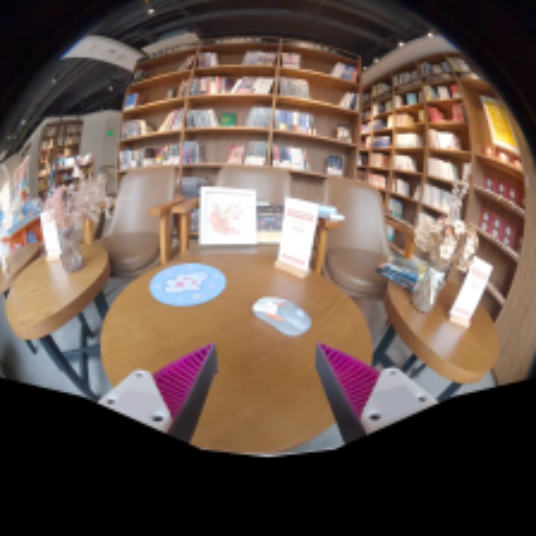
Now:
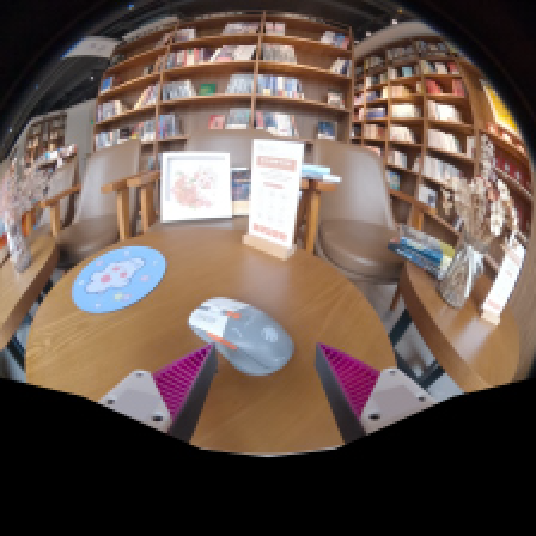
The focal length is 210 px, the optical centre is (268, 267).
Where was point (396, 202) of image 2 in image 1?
[397, 230]
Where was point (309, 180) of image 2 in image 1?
[320, 219]
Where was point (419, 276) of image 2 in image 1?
[397, 291]
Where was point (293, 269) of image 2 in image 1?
[308, 285]
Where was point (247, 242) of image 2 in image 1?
[277, 266]
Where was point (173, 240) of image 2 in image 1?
[224, 261]
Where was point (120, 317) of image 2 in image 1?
[202, 308]
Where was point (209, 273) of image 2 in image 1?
[256, 285]
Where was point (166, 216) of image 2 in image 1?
[203, 240]
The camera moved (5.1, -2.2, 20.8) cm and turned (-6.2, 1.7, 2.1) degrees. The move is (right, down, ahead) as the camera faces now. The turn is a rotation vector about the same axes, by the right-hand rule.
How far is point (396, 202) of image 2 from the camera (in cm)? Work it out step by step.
In image 1: (397, 230)
Lens distortion: too large to triangulate
Estimated depth ≈ 239.8 cm
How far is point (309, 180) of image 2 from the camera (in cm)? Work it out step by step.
In image 1: (320, 219)
Lens distortion: too large to triangulate
Estimated depth ≈ 63.7 cm
